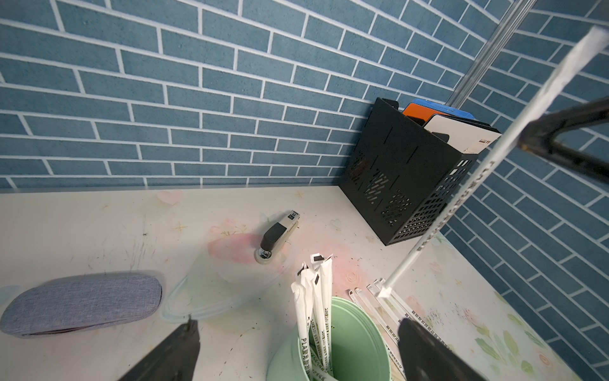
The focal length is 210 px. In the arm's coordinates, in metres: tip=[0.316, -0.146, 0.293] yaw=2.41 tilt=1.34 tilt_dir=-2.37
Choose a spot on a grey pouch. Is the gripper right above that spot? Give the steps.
Grey pouch: pixel (89, 302)
Going straight down, the gripper lands: below the image
Error right in the image ≈ -0.218 m
Error up in the image ≈ 0.100 m
Image right, in the arm's axes = (cos(yaw), sin(yaw)) = (cos(2.41), sin(2.41)) = (-0.744, 0.668)
Image up, in the arm's axes = (-sin(yaw), cos(yaw)) = (-0.668, -0.744)
Move = error right * image right + error up * image up = -0.218 * (-0.744, 0.668) + 0.100 * (-0.668, -0.744) = (0.095, -0.220) m
Goal = tip + move = (0.316, -0.146) + (0.095, -0.220) = (0.411, -0.366) m
Length of the move = sqrt(0.095^2 + (-0.220)^2) = 0.240 m
Lined up (within 0.02 m)? 0.240 >= 0.02, so no
